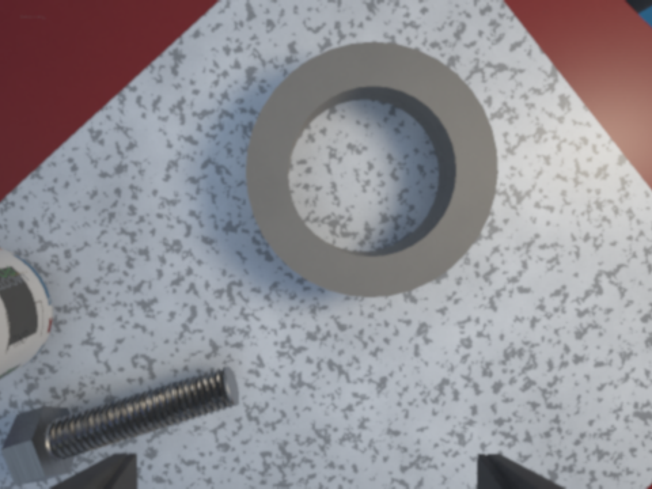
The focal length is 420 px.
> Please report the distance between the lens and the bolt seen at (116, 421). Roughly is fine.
19cm
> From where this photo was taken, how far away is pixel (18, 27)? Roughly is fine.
20cm
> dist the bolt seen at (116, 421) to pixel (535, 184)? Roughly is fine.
24cm
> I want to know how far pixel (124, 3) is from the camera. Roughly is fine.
20cm
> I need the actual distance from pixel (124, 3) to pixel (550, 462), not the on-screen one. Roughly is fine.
32cm
